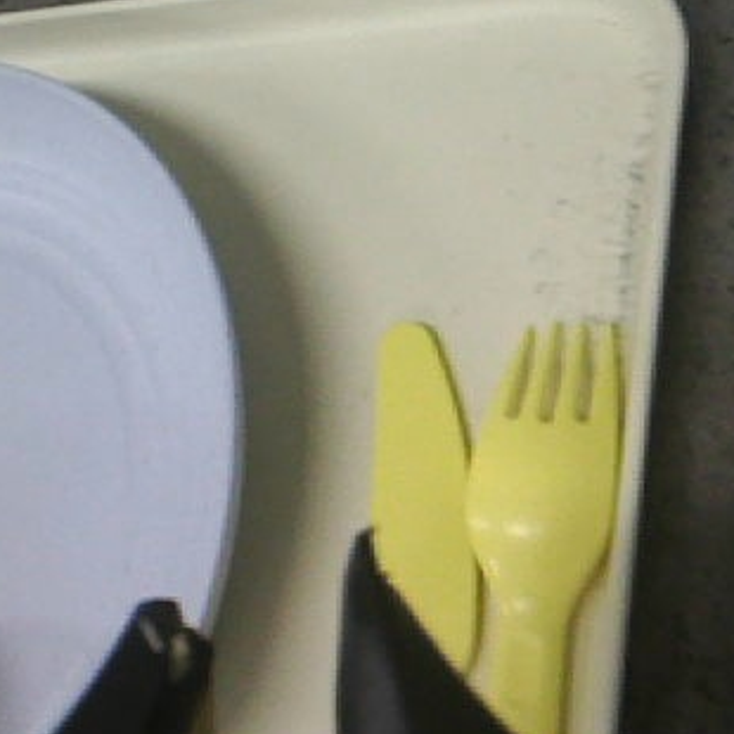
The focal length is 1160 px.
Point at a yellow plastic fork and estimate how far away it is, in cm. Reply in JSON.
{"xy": [541, 496], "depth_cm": 20.4}
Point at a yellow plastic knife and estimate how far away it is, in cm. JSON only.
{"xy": [425, 552], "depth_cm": 21.4}
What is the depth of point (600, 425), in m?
0.20
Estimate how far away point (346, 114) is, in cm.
26.1
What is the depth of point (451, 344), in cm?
22.9
